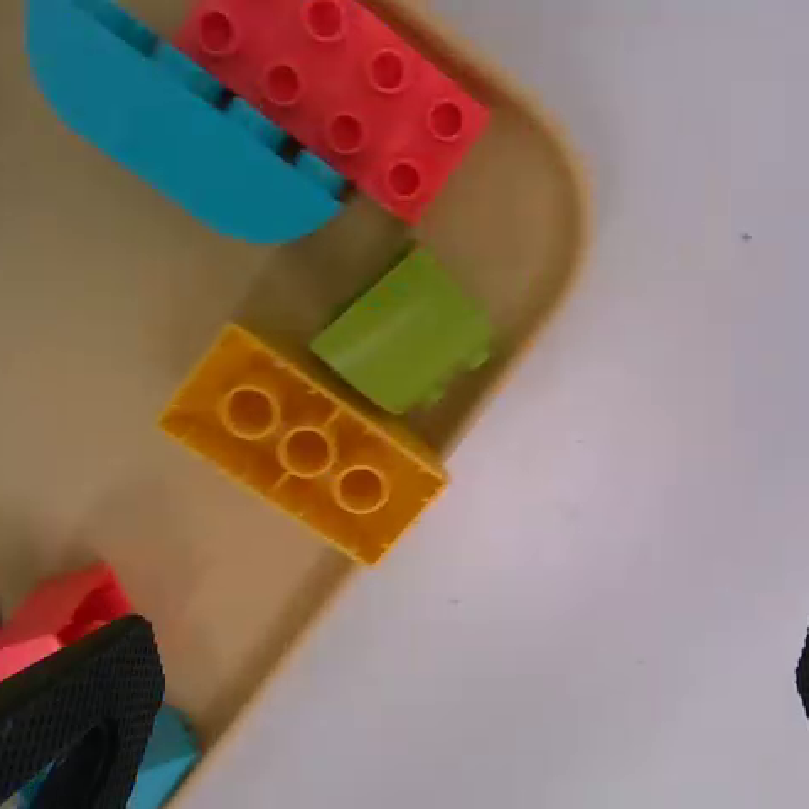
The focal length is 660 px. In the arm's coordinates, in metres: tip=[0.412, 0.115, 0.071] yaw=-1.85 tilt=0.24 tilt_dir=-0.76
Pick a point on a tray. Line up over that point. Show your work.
Tray: pixel (58, 371)
Going straight down, the gripper lands at: (446, 479)
Offset right in the image ≈ -0.099 m
Offset up in the image ≈ 0.026 m
Image right, in the arm's axes = (cos(yaw), sin(yaw)) = (cos(-1.85), sin(-1.85)) = (-0.276, -0.961)
Image up, in the arm's axes = (-sin(yaw), cos(yaw)) = (0.961, -0.276)
Move = offset right × image right + offset up × image up = -0.099 × (-0.276, -0.961) + 0.026 × (0.961, -0.276) = (0.052, 0.088) m
New position = tip + move = (0.412, 0.115) + (0.052, 0.088) = (0.464, 0.203) m
Distance to move = √(0.052² + 0.088²) = 0.102 m
Lined up before the move (within 0.02 m)? 0.102 ≥ 0.02, so no
